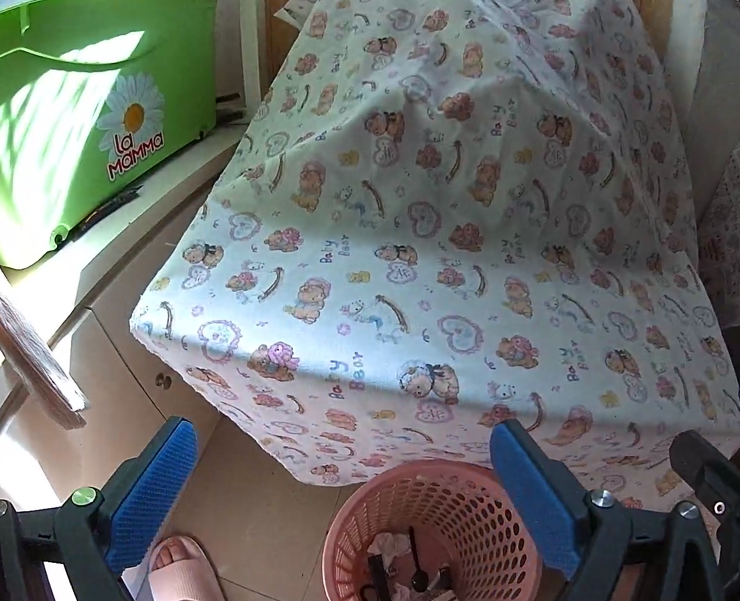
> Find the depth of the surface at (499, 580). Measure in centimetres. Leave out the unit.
34
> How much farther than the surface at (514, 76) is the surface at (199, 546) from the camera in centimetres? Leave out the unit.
16
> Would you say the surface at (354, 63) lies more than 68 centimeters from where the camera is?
no
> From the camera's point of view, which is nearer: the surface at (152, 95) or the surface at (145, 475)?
surface at (145, 475)
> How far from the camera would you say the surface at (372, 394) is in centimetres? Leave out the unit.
21
